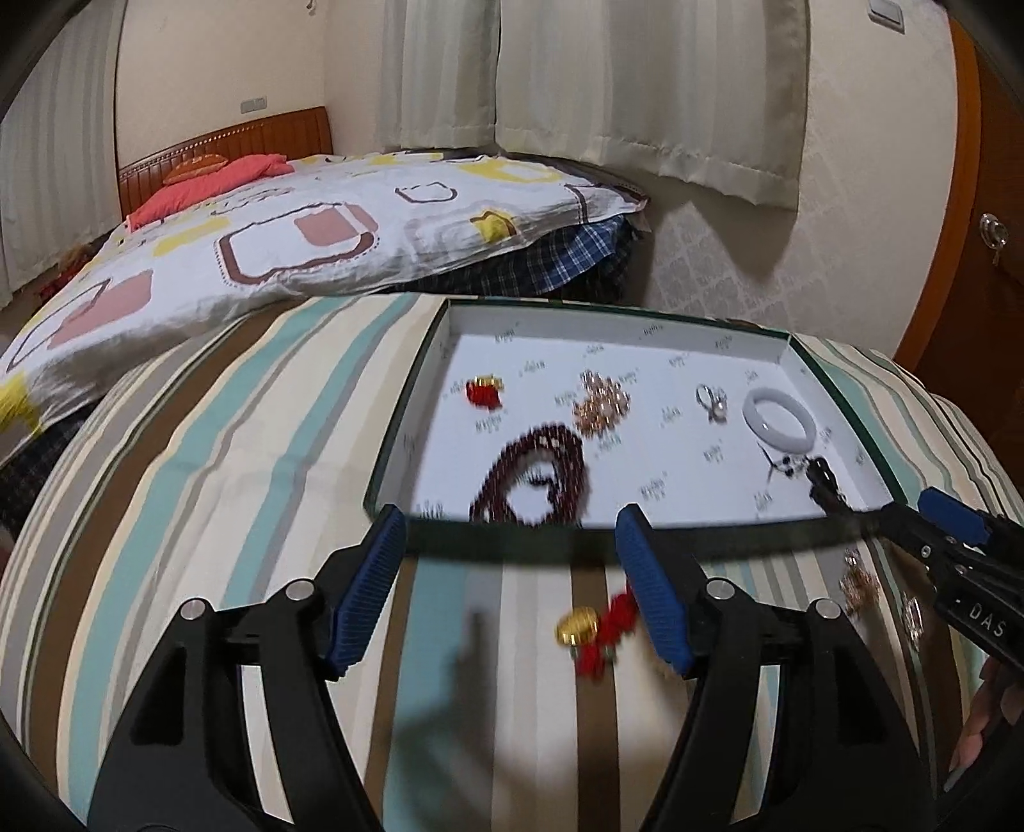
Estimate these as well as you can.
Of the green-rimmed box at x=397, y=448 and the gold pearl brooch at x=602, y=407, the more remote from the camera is the gold pearl brooch.
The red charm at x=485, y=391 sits 26.0cm from the camera.
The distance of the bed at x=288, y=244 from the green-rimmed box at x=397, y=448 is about 48.1cm.
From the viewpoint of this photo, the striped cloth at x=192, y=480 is 19.4cm away.
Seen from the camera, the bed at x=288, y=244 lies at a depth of 48.6cm.
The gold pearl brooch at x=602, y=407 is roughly 3.4cm across.
